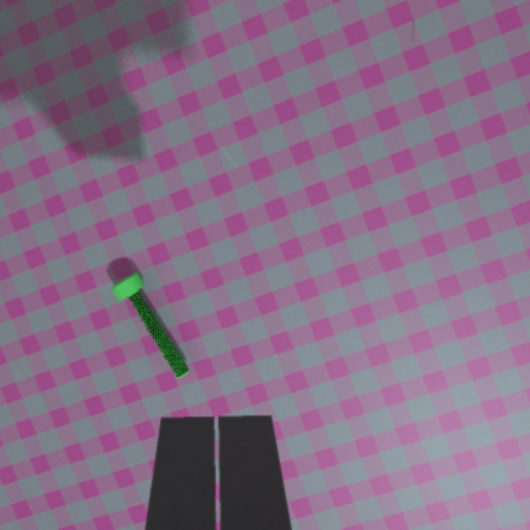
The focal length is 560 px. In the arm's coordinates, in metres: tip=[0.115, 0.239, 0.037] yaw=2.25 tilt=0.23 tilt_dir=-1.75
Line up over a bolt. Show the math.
Bolt: pixel (150, 322)
Going straight down, the gripper lands at: (256, 317)
Offset right in the picture ≈ -0.038 m
Offset up in the picture ≈ 0.000 m
Picture right, in the arm's axes = (cos(yaw), sin(yaw)) = (cos(2.25), sin(2.25)) = (-0.628, 0.778)
Picture up, in the arm's axes = (-sin(yaw), cos(yaw)) = (-0.778, -0.628)
Move = offset right · picture right + offset up · picture up = -0.038 · (-0.628, 0.778) + 0.000 · (-0.778, -0.628) = (0.024, -0.030) m
New position = tip + move = (0.115, 0.239) + (0.024, -0.030) = (0.139, 0.209) m
Length of the move = √(0.024² + (-0.030)²) = 0.038 m
Lined up already (within 0.02 m)? 0.038 ≥ 0.02, so no
